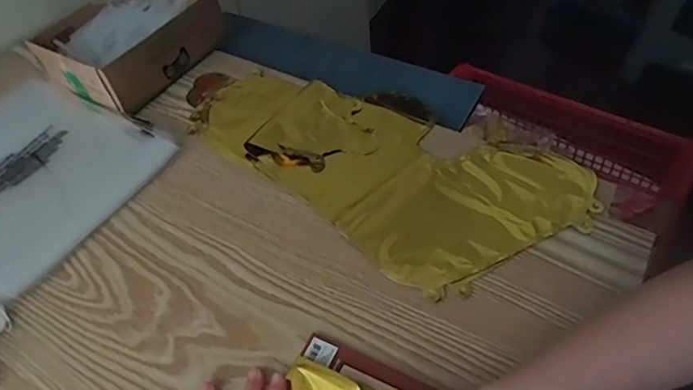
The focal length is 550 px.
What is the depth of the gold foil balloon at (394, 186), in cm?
55.8
